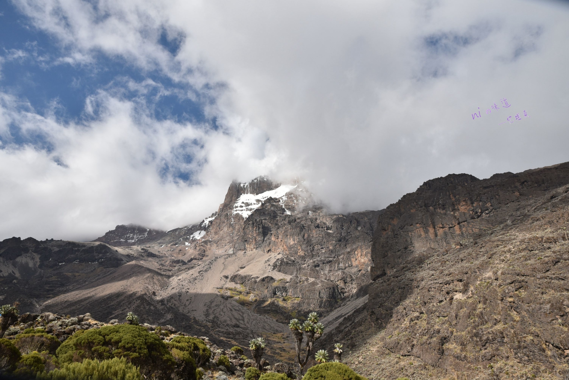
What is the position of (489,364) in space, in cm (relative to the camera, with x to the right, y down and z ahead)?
(3712, 3156, 5172)

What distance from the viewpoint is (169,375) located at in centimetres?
3234

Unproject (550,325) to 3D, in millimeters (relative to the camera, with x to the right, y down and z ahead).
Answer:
(44996, 22980, 48281)

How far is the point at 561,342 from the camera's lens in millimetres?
45438

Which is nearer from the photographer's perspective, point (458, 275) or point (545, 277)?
point (545, 277)

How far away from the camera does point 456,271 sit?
79.0 m

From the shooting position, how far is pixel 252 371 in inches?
1848

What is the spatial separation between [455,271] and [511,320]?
999 inches

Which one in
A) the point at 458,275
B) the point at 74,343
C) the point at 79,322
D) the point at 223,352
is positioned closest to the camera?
the point at 74,343

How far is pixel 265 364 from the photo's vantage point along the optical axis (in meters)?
62.5

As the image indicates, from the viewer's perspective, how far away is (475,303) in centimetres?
6406

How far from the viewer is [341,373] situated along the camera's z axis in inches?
1356

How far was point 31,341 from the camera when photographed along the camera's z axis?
34875 millimetres

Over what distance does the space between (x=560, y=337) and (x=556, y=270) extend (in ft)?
46.9

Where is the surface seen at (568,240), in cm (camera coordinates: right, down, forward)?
(6149, 1091, 6191)

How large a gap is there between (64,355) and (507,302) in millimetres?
73434

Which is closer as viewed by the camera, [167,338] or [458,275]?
[167,338]

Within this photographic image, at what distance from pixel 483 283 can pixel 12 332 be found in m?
90.0

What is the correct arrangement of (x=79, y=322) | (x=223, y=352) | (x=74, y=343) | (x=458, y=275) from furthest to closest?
(x=458, y=275) > (x=223, y=352) > (x=79, y=322) > (x=74, y=343)

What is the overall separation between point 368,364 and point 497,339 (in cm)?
2994

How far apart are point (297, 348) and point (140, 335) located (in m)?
28.0

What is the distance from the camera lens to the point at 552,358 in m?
45.4

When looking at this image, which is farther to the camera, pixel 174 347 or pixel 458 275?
pixel 458 275
